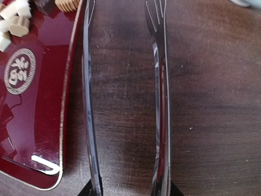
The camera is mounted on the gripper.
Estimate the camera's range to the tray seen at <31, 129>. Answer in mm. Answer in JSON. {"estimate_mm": 135}
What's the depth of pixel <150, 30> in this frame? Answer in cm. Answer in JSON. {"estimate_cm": 13.6}
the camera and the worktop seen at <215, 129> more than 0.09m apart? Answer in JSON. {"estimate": true}
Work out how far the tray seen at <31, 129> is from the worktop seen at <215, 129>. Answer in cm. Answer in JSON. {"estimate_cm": 18.2}
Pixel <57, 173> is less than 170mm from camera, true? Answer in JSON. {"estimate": true}
